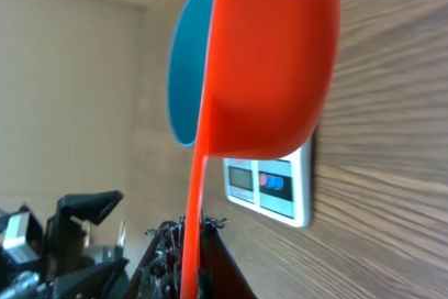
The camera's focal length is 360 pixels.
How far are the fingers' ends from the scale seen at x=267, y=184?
292 millimeters.
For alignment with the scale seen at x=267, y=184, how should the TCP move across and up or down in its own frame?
Right 72 millimeters, then down 154 millimeters.
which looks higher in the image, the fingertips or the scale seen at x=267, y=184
The scale seen at x=267, y=184.
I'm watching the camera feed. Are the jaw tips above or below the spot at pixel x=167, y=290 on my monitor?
Above.
